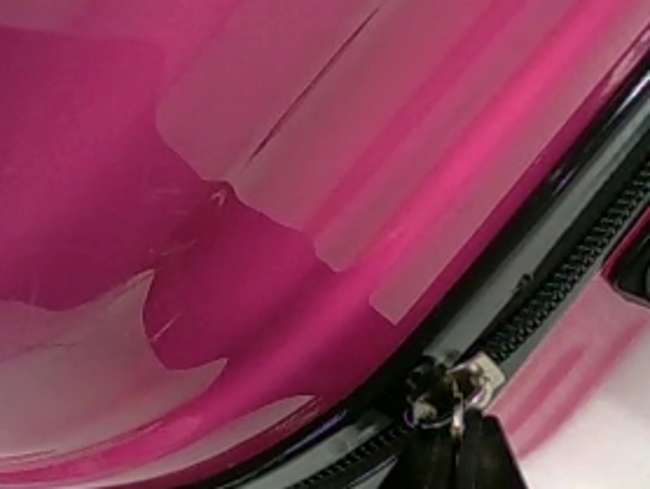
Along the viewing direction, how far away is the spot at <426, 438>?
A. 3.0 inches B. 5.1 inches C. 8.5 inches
B

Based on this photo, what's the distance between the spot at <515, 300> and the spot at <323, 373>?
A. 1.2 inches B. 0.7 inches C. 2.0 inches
A

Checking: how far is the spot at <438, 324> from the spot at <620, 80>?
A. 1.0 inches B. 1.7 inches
B

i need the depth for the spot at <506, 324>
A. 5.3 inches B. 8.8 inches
A

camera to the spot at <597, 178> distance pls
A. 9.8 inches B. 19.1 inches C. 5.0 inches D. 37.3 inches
C

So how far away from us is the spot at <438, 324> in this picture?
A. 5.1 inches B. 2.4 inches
A

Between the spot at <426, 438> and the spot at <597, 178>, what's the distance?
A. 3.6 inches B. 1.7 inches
B

